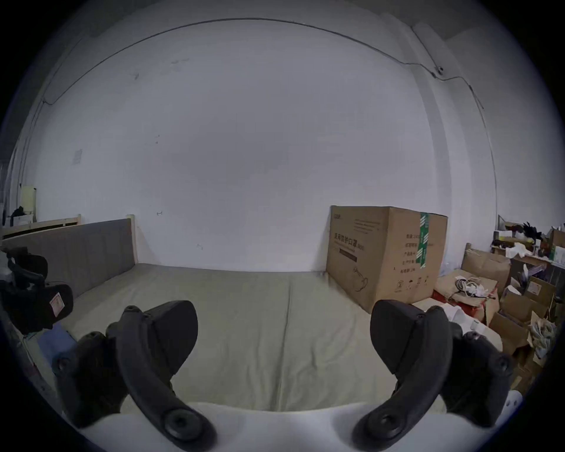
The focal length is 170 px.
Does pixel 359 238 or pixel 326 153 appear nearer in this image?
pixel 359 238

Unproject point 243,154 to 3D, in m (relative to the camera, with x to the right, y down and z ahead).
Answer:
(-0.263, -0.485, 1.043)

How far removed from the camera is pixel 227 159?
3.390ft

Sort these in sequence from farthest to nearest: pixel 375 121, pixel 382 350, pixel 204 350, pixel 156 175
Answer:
1. pixel 375 121
2. pixel 156 175
3. pixel 204 350
4. pixel 382 350

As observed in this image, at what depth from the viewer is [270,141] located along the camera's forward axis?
1.053 meters

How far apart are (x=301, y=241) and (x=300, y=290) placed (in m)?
0.386

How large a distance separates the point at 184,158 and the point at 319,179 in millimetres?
976

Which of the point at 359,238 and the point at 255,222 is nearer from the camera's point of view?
the point at 359,238

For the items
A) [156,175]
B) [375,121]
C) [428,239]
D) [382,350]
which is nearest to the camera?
[382,350]

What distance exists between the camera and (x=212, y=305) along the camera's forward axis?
2.145 feet

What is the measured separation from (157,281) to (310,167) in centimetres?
123.8

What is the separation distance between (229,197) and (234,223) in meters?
0.183

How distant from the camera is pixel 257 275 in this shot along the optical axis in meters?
1.058

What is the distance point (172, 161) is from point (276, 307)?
45.52 inches

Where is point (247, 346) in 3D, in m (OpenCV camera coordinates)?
(-0.113, 0.390, 0.443)

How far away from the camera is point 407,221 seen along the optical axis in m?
0.603

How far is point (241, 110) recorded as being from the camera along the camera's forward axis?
0.987 m

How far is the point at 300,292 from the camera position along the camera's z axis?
866 millimetres

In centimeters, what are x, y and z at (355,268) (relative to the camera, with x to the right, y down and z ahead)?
(38.9, 22.2, 81.4)

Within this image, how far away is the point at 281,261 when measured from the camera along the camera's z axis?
3.835 ft

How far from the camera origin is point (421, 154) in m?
1.182

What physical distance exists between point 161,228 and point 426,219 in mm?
1630

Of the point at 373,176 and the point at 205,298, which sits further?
the point at 373,176
